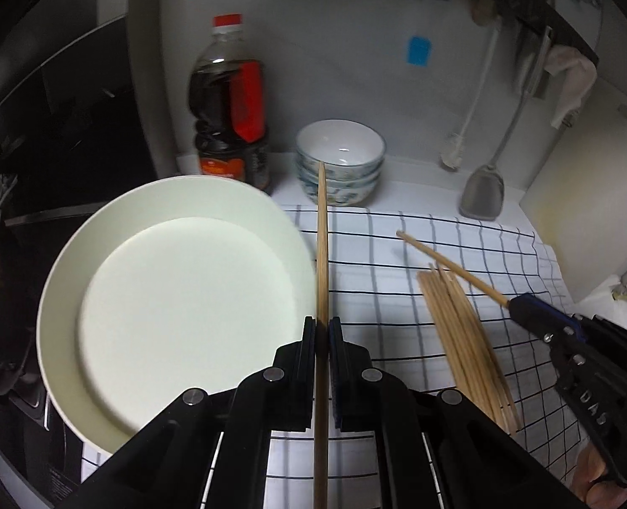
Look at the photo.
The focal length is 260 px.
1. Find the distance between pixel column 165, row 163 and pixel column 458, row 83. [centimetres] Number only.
47.1
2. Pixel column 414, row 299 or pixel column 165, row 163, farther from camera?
pixel column 165, row 163
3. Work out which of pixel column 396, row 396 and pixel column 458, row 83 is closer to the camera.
pixel column 396, row 396
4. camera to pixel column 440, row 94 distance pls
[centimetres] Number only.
30.8
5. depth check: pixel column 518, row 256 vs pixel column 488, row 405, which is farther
pixel column 518, row 256
